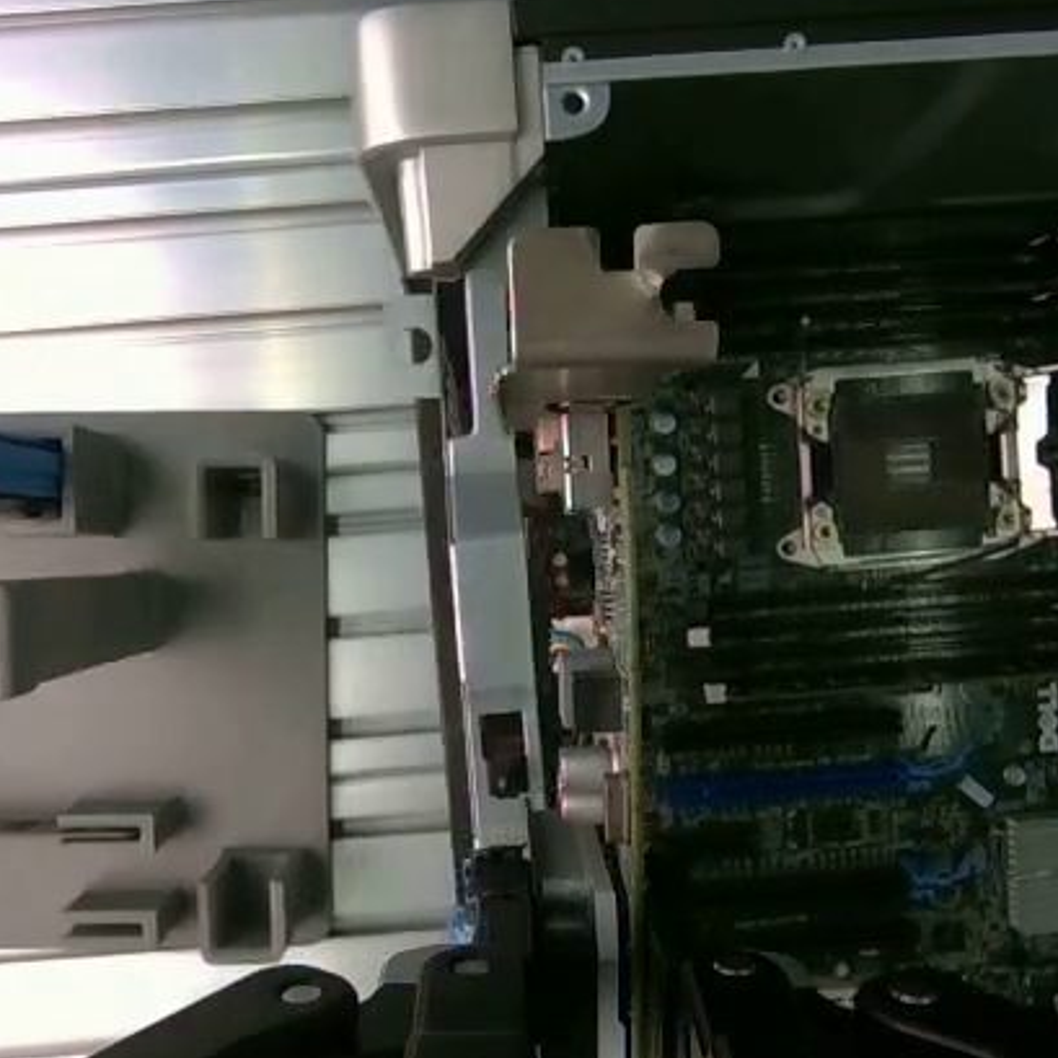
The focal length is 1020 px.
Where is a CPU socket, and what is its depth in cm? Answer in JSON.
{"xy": [904, 443], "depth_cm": 37.6}
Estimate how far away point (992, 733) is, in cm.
38.5
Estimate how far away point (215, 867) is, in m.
0.372
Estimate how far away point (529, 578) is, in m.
0.231
